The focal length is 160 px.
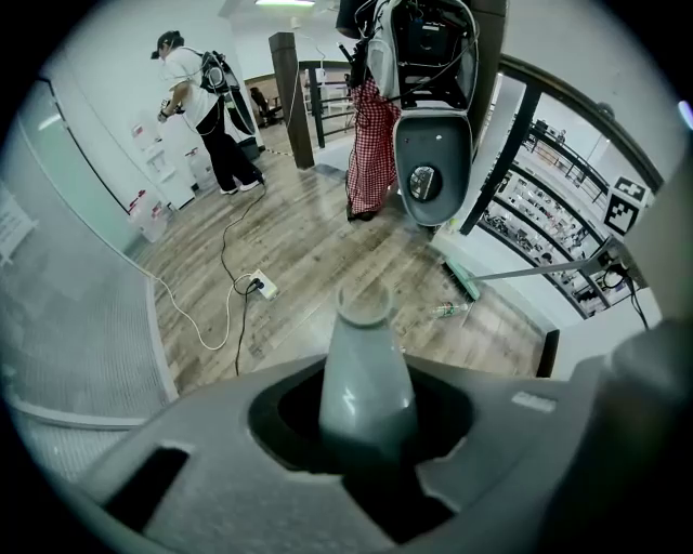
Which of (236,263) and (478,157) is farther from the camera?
(236,263)

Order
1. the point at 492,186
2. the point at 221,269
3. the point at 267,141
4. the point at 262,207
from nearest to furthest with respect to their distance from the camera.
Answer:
1. the point at 492,186
2. the point at 221,269
3. the point at 262,207
4. the point at 267,141

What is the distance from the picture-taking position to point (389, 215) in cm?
107.1

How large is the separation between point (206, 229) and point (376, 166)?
1.470 meters

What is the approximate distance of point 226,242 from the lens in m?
1.036

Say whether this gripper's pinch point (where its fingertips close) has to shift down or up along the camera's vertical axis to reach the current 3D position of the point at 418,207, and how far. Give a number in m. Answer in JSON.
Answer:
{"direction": "up", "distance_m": 0.345}

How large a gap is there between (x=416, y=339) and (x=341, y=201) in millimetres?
1036

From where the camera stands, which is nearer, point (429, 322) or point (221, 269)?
point (429, 322)

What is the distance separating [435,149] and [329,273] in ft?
2.457

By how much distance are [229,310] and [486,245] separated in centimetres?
154.5

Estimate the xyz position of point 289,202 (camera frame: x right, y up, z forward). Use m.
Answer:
(-0.485, 0.577, 1.201)

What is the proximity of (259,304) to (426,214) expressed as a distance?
0.922m

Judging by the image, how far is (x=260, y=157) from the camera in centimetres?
183.5

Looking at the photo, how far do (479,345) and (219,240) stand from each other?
1799mm

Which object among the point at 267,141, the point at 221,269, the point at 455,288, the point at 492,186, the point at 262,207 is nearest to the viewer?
the point at 492,186

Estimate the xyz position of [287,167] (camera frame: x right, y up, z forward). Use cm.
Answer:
(-69.6, 119.5, 155.4)

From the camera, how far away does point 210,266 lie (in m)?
0.940

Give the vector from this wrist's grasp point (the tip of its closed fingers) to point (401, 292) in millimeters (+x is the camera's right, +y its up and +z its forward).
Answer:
(247, -36, 687)

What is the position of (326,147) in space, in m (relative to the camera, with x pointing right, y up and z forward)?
(-0.260, 1.387, 1.507)

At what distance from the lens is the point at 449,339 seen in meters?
0.668

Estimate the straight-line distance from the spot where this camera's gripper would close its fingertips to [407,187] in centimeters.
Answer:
67.3

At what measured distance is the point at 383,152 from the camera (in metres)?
0.698

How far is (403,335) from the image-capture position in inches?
27.33

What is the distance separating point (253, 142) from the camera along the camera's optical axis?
166.3cm

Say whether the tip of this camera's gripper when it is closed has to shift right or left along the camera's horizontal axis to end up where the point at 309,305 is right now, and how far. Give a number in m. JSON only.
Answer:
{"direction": "left", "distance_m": 0.211}

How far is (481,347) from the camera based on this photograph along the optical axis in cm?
63.1

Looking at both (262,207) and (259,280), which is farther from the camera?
(262,207)
